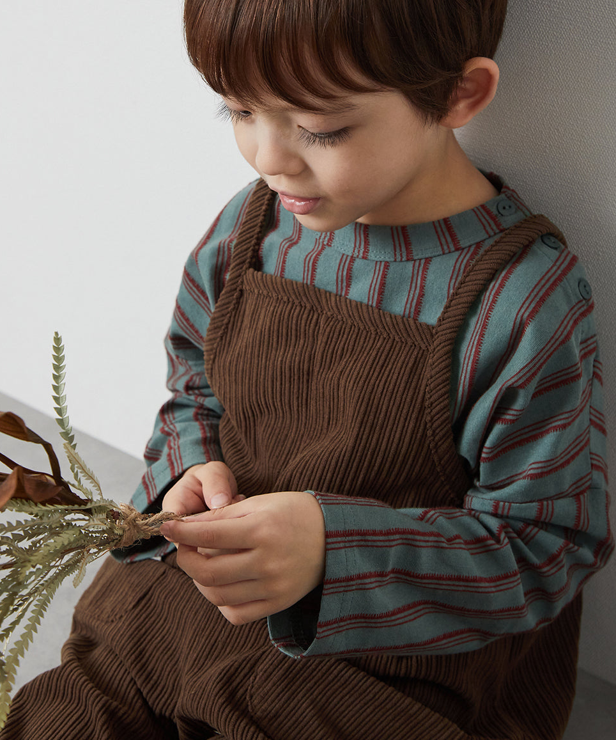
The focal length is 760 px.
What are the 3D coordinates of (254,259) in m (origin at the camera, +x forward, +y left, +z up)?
(0.76, 0.05, 0.11)

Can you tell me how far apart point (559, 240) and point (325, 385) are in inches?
9.6

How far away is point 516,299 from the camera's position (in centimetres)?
62

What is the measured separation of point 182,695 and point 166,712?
3 cm

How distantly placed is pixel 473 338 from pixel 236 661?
338 mm

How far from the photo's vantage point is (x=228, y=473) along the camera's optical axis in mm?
728

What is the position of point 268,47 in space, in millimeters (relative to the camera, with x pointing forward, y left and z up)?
(503, 26, 213)

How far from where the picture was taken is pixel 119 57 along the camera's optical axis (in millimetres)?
962

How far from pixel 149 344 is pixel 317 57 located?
0.72 metres

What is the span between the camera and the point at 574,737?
35.0 inches

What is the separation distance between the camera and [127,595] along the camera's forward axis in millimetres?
733

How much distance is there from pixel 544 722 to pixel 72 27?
98cm

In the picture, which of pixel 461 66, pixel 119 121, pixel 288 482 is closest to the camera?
pixel 461 66

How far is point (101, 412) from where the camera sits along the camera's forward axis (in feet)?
4.26

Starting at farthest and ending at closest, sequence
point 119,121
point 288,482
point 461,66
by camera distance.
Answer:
point 119,121 > point 288,482 > point 461,66

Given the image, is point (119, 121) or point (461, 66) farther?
point (119, 121)

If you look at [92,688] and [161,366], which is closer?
[92,688]

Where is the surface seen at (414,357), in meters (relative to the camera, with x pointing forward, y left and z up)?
(0.65, -0.09, 0.01)

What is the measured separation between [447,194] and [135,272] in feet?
1.89

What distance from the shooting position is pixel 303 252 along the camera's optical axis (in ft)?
2.39

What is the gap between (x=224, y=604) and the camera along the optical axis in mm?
568

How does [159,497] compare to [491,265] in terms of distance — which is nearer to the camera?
[491,265]

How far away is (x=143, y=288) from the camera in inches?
43.7
